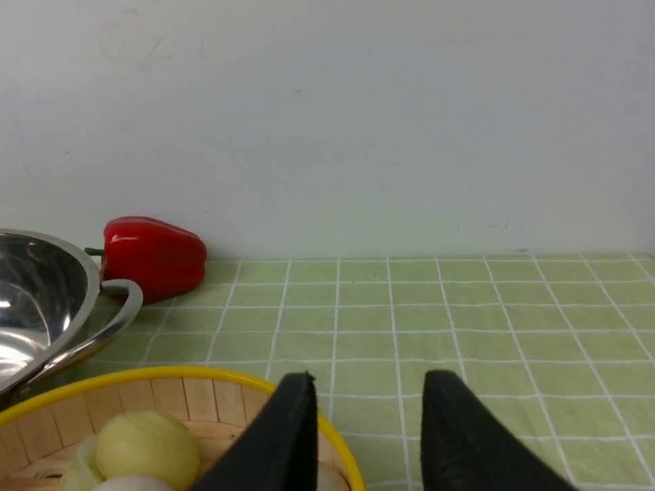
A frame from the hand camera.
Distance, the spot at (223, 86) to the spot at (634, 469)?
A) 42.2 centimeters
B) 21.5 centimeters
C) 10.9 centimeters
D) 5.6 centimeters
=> A
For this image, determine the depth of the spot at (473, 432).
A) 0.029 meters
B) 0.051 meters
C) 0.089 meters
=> C
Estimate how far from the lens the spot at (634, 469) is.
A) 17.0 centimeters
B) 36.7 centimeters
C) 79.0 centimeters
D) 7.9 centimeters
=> B
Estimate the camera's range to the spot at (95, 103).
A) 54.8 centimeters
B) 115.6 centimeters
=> A
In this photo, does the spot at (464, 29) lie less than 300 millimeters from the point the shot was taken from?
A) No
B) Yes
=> A
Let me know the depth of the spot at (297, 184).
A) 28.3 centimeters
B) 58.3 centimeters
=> B
